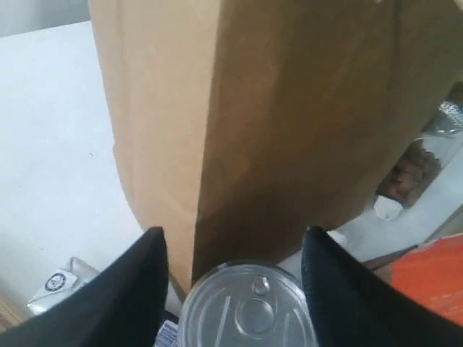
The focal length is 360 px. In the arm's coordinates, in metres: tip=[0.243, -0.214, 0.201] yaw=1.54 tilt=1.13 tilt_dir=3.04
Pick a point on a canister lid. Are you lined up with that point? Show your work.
Canister lid: pixel (249, 307)
Spot straight below the gripper: (210, 330)
Error right in the picture: about 0.020 m
Error up in the picture: about 0.013 m
Picture right, in the arm's axes = (cos(yaw), sin(yaw)) = (cos(1.54), sin(1.54)) = (0.031, 1.000)
Picture up, in the arm's axes = (-sin(yaw), cos(yaw)) = (-1.000, 0.031)
Move = error right * picture right + error up * picture up = 0.020 * (0.031, 1.000) + 0.013 * (-1.000, 0.031) = (-0.012, 0.020) m
Target = tip + move = (0.243, -0.214) + (-0.012, 0.020) = (0.231, -0.194) m
Distance to move = sqrt((-0.012)^2 + 0.020^2) = 0.023 m
Lined up (within 0.02 m)? 0.023 >= 0.02, so no
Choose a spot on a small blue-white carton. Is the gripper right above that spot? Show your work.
Small blue-white carton: pixel (61, 277)
Spot straight below the gripper: (210, 330)
Error right in the picture: about -0.099 m
Error up in the picture: about 0.056 m
Picture right, in the arm's axes = (cos(yaw), sin(yaw)) = (cos(1.54), sin(1.54)) = (0.031, 1.000)
Picture up, in the arm's axes = (-sin(yaw), cos(yaw)) = (-1.000, 0.031)
Move = error right * picture right + error up * picture up = -0.099 * (0.031, 1.000) + 0.056 * (-1.000, 0.031) = (-0.059, -0.097) m
Target = tip + move = (0.243, -0.214) + (-0.059, -0.097) = (0.184, -0.311) m
Distance to move = sqrt((-0.059)^2 + (-0.097)^2) = 0.114 m
Lined up (within 0.02 m)? 0.114 >= 0.02, so no
